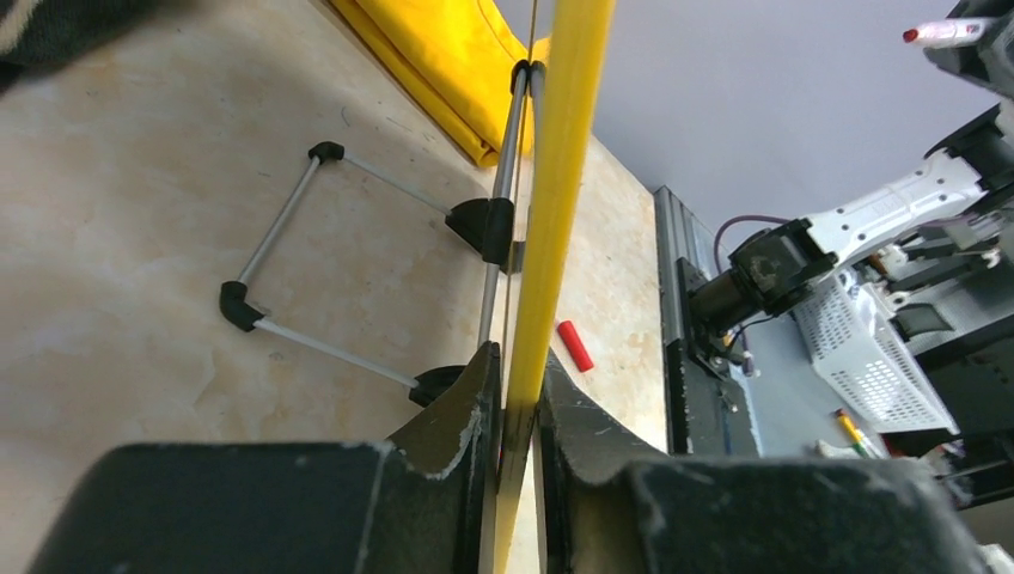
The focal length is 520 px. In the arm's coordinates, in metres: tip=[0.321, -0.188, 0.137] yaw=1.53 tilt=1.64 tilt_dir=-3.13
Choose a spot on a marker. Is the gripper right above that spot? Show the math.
Marker: pixel (956, 32)
Going straight down, the gripper lands at: (338, 499)
Error right in the picture ≈ 0.107 m
Error up in the picture ≈ 0.119 m
Picture right, in the arm's axes = (cos(yaw), sin(yaw)) = (cos(1.53), sin(1.53)) = (0.041, 0.999)
Picture up, in the arm's axes = (-sin(yaw), cos(yaw)) = (-0.999, 0.041)
Move = error right × picture right + error up × picture up = 0.107 × (0.041, 0.999) + 0.119 × (-0.999, 0.041) = (-0.114, 0.112) m
New position = tip + move = (0.321, -0.188) + (-0.114, 0.112) = (0.207, -0.076) m
Distance to move = √((-0.114)² + 0.112²) = 0.160 m
Lined up (within 0.02 m)? 0.160 ≥ 0.02, so no
